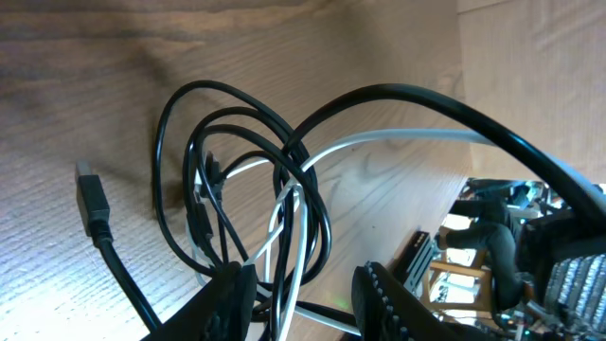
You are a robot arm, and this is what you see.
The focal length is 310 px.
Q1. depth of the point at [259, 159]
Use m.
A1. About 0.28 m from the camera.

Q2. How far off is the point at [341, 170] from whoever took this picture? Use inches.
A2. Roughly 15 in from the viewpoint.

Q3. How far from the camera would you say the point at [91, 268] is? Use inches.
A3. 7 in.

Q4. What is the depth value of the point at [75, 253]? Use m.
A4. Around 0.18 m.

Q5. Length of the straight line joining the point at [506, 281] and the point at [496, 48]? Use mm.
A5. Estimated: 1309 mm.

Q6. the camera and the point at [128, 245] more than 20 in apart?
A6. no

